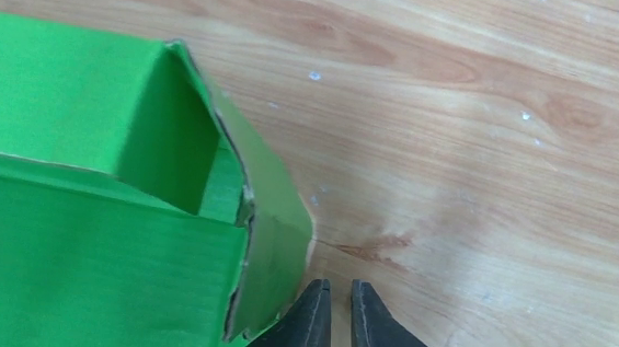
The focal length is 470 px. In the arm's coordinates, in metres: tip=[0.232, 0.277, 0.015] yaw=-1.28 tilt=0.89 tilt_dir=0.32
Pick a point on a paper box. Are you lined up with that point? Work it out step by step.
Paper box: at (98, 228)
Where the gripper would land if lowered straight down: (322, 295)
Gap right in the picture ≈ -0.073 m
Gap up in the picture ≈ 0.023 m
Picture right, in the arm's axes = (cos(yaw), sin(yaw)) = (cos(-1.28), sin(-1.28)) = (0.287, -0.958)
Picture up, in the arm's axes = (-sin(yaw), cos(yaw)) = (0.958, 0.287)
Move = gap right * picture right + gap up * picture up = -0.073 * (0.287, -0.958) + 0.023 * (0.958, 0.287) = (0.001, 0.077) m
New position = tip + move = (0.232, 0.277) + (0.001, 0.077) = (0.233, 0.354) m
Distance to move = sqrt(0.001^2 + 0.077^2) = 0.077 m
Lined up (within 0.02 m)? 0.077 >= 0.02, so no
